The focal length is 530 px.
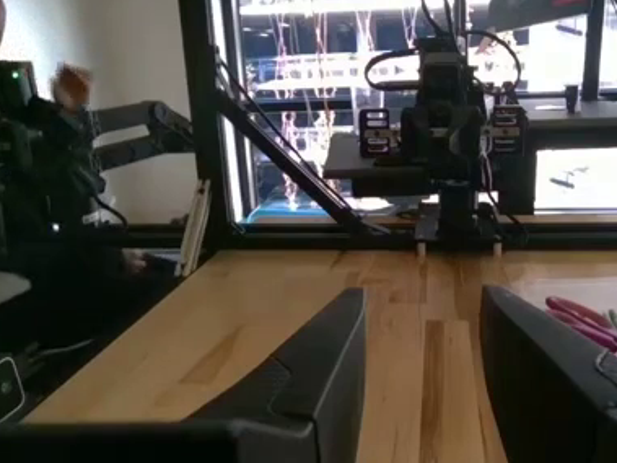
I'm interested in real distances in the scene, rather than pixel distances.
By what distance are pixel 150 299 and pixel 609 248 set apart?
62.2cm

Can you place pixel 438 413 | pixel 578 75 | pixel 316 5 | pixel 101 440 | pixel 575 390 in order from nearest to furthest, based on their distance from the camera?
pixel 101 440 → pixel 575 390 → pixel 438 413 → pixel 578 75 → pixel 316 5

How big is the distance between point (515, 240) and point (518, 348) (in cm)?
70.3

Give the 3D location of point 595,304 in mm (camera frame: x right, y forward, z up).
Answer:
(309, 536, -78)

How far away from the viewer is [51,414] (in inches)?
17.64

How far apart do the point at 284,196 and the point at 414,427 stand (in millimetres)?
567

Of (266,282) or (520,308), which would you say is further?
(266,282)

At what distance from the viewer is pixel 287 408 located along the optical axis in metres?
0.06

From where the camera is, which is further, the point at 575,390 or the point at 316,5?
the point at 316,5

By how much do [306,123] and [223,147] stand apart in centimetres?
239.1

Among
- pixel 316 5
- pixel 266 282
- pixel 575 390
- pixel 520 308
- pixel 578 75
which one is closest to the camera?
pixel 575 390

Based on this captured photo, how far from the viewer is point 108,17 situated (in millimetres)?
2162

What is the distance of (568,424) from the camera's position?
6.2 cm

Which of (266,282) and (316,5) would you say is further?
(316,5)

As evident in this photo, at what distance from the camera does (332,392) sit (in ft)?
0.22

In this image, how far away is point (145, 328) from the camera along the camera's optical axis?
1.920 feet

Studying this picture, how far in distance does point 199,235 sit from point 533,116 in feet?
2.32

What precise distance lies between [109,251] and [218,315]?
358 mm

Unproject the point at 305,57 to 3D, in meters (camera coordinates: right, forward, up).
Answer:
(-0.011, 3.037, 1.003)

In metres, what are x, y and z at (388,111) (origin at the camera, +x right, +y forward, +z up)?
(0.091, 0.587, 0.136)

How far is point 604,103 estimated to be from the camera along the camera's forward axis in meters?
1.20

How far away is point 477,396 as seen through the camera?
0.41 m

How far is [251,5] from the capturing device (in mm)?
3085
